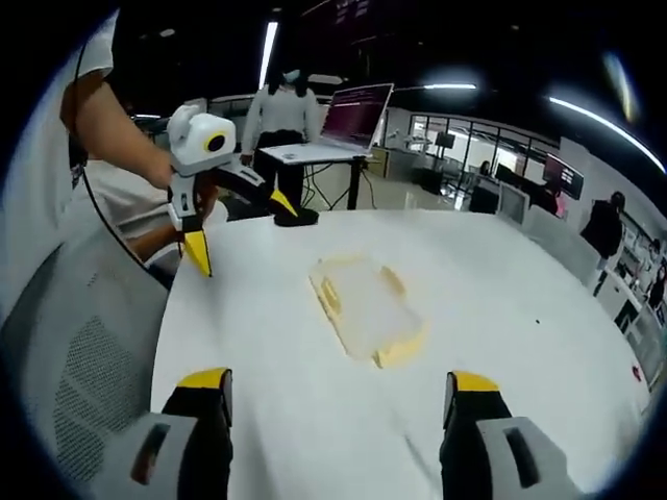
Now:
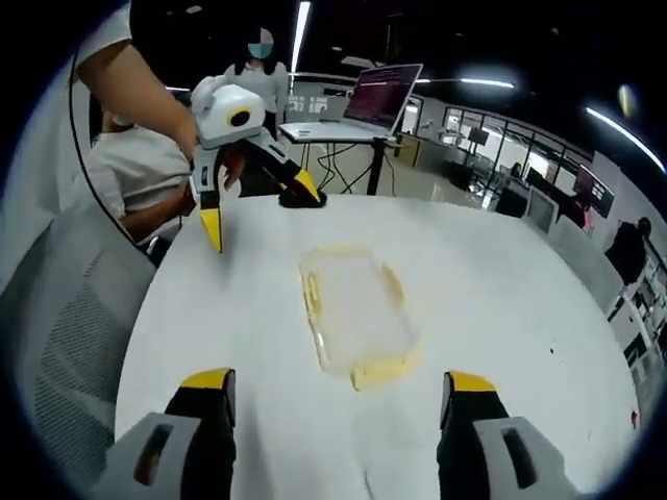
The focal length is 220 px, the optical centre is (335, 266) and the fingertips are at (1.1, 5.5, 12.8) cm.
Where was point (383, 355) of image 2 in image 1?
[397, 338]
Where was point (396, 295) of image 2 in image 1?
[398, 290]
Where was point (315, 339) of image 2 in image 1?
[337, 332]
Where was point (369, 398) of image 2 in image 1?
[391, 373]
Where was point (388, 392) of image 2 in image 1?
[406, 366]
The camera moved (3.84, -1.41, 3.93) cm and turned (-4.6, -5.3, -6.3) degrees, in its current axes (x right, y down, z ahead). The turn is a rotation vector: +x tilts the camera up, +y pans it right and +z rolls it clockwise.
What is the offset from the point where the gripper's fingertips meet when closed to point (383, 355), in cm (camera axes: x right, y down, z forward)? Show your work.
In image 1: (397, 338)
Lens distortion: small
With the camera's turn undone = (397, 338) rotated by (4.6, 5.3, 6.3) degrees = (410, 328)
Disparity in x = 410 − 383 = 27 px
Pixels from centre = 410 − 335 = 75 px
Depth = (focal length × move right − pixels from centre × move ahead) ÷ disparity = (220 × 3.84 − 75 × 3.93) ÷ 27 = (844.8 − 294.75) ÷ 27 = 550.05 ÷ 27 = 20.4 cm
Right of the camera ≈ 4.9 cm
Down from the camera ≈ 9.0 cm
From the fingertips = (right, down, depth) − fingertips = (4.9, 9.0, 20.4) − (1.1, 5.5, 12.8) = (3.8, 3.5, 7.6) cm
Between the fingers? no
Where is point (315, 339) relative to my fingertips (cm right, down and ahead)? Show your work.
In image 1: (337, 332)
Lens distortion: small
With the camera's turn undone = (337, 332) rotated by (4.6, 5.3, 6.3) degrees = (351, 314)
Disparity in x = 351 − 315 = 36 px
Pixels from centre = 351 − 335 = 16 px
Depth = (focal length × move right − pixels from centre × move ahead) ÷ disparity = (220 × 3.84 − 16 × 3.93) ÷ 36 = (844.8 − 62.88) ÷ 36 = 781.92 ÷ 36 = 21.7 cm
Right of the camera ≈ -2.1 cm
Down from the camera ≈ 7.5 cm
From the fingertips = (right, down, depth) − fingertips = (-2.1, 7.5, 21.7) − (1.1, 5.5, 12.8) = (-3.2, 2.0, 8.9) cm
Between the fingers? no
